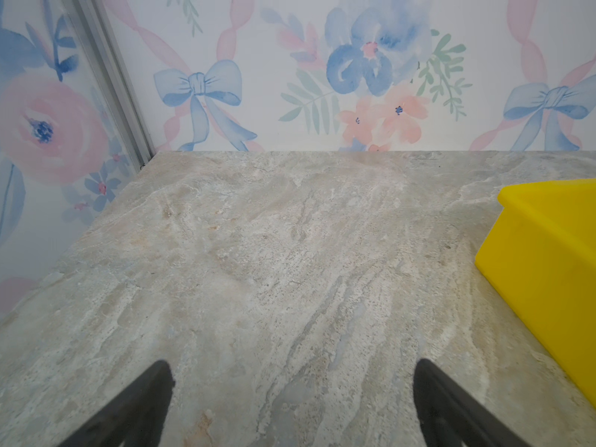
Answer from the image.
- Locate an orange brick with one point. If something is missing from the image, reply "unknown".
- unknown
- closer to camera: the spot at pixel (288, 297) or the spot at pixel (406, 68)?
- The spot at pixel (288, 297)
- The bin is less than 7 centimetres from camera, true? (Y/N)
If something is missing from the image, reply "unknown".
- N
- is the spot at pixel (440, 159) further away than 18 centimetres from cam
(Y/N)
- Y
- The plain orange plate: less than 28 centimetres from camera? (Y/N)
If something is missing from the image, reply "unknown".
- unknown
